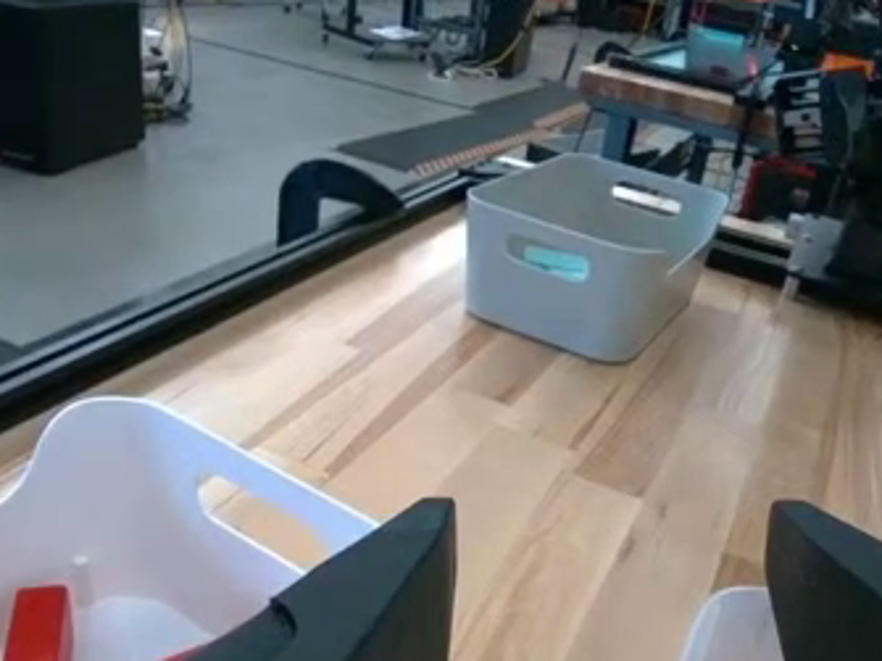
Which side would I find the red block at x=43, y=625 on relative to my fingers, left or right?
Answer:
left
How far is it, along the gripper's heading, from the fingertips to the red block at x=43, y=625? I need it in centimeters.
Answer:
12.5 cm
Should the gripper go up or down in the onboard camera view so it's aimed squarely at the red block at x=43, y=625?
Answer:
down
